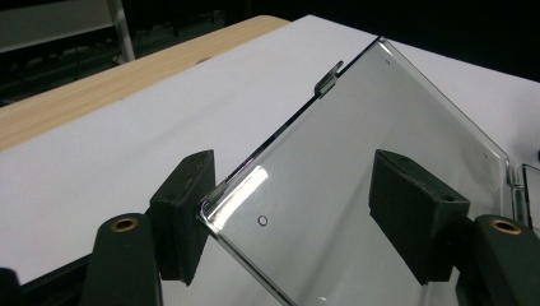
Q1. how far between the spot at pixel (32, 221) and the spot at pixel (236, 89)
Measure in cm.
A1. ~20.8 centimetres

Q2. i need the depth for the spot at pixel (279, 105)
Measure in cm.
A2. ~29.2 centimetres

Q3. Could you estimate how far the spot at pixel (41, 55) is from the camera? Measure in cm.
A3. ~150.3 centimetres

Q4. Is the spot at pixel (236, 89) farther from the camera than the spot at pixel (229, 282)?
A4. yes

Q5. i need the depth for the spot at pixel (24, 260)
Measure in cm.
A5. ~15.2 centimetres

